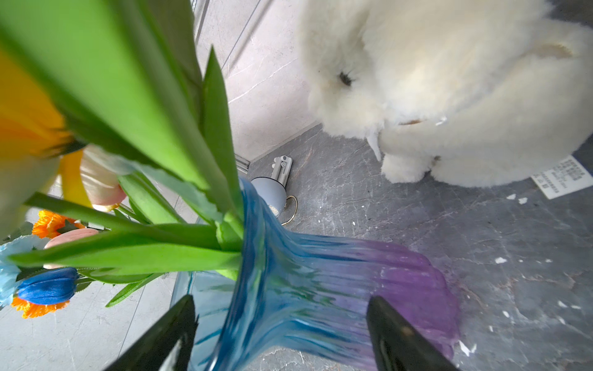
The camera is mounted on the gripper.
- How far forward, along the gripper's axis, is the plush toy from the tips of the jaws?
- ~4.0 cm
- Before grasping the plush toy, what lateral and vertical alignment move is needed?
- Right: 7.7 cm, up: 8.5 cm
